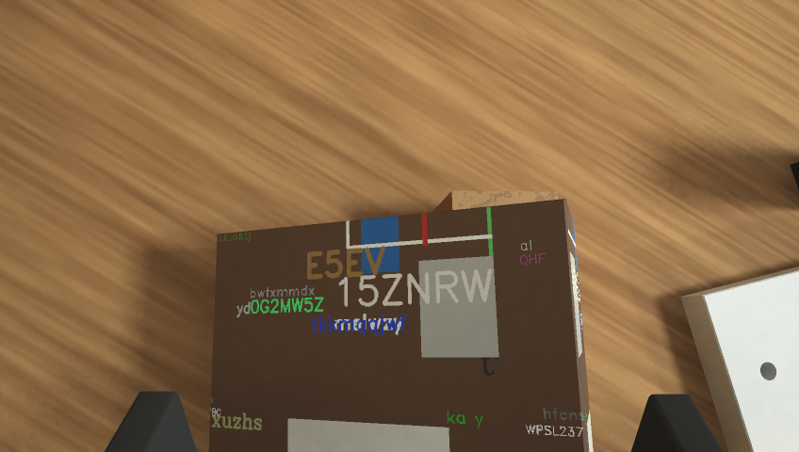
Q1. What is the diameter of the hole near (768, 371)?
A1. About 0.7 centimetres

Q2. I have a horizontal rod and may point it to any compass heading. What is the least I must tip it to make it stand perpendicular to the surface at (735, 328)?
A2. About 90 degrees

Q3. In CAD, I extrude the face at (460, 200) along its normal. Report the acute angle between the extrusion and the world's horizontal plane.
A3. About 90 degrees

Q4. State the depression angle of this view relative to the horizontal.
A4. About 77 degrees

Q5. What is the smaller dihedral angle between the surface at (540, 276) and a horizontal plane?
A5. About 29 degrees

